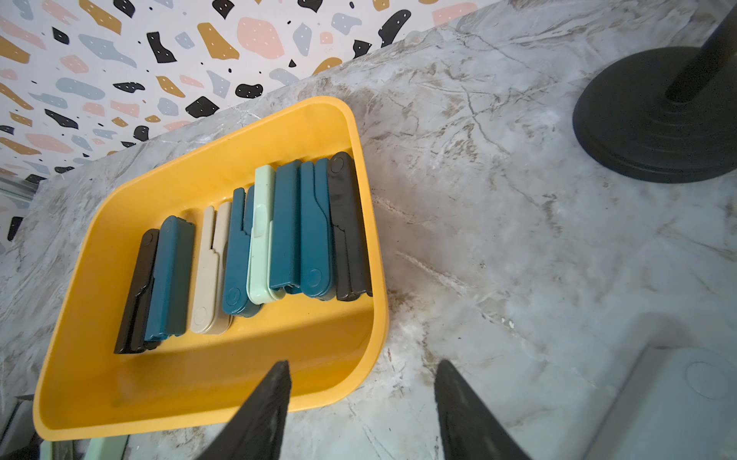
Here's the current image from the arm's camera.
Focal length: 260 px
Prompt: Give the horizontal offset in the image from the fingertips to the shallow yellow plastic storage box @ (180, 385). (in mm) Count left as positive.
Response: +196

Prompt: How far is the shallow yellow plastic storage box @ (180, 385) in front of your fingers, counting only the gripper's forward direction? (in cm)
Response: 11.1

